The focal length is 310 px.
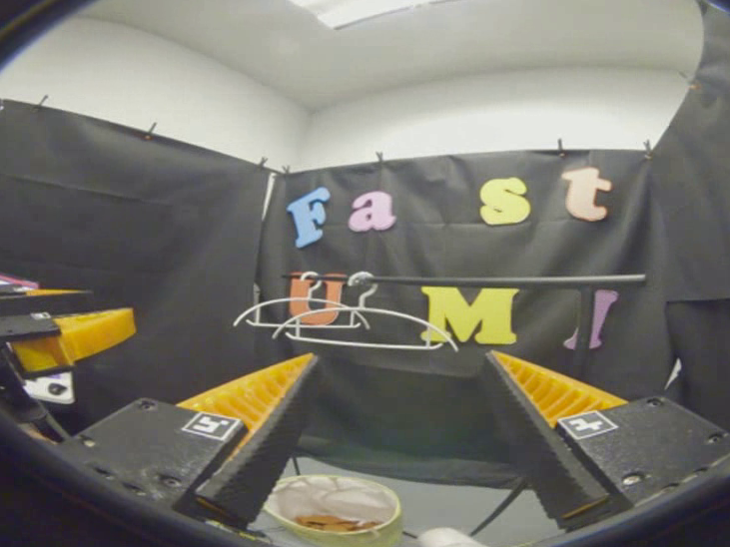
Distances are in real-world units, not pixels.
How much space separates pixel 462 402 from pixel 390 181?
104.3 cm

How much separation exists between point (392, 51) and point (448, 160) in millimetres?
800

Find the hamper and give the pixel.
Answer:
(369, 526)

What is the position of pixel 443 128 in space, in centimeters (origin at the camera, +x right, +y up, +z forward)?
(35.3, 78.0, 123.4)

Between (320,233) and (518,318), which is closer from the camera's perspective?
(518,318)

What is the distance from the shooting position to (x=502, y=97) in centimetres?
108.4

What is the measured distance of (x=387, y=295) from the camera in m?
1.185

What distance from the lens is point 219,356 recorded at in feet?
4.049

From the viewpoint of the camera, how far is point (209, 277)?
1.235 meters

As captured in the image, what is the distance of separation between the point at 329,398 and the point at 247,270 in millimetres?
785

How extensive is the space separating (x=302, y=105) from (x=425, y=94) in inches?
34.49

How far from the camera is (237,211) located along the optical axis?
131.6 cm

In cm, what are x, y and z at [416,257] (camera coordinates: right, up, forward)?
(19.2, 7.0, 112.0)

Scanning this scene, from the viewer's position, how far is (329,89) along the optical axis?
1.513 meters

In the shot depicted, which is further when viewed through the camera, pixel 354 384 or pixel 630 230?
pixel 354 384

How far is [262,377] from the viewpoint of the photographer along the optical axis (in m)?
0.122

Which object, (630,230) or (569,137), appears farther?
(569,137)

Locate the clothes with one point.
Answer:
(330, 520)

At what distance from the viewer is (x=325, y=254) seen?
132.6cm
